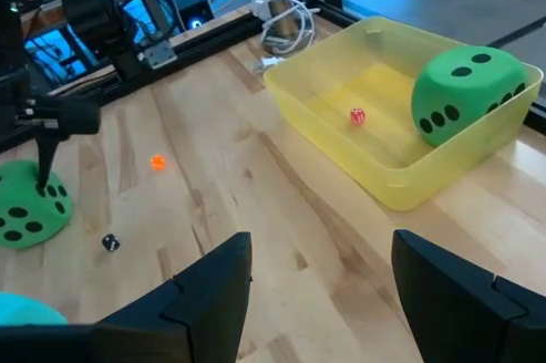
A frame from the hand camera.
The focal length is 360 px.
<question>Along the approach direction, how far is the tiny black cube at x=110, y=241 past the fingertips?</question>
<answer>~25.7 centimetres</answer>
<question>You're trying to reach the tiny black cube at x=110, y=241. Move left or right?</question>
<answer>Left</answer>
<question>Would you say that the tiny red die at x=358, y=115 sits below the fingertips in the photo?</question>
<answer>No</answer>
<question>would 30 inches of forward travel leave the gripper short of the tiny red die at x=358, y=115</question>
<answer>No</answer>
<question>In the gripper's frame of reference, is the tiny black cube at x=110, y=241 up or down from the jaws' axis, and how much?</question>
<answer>Down 13.7 centimetres</answer>
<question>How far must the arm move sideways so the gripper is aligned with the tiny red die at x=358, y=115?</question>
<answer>Right 6.3 centimetres</answer>
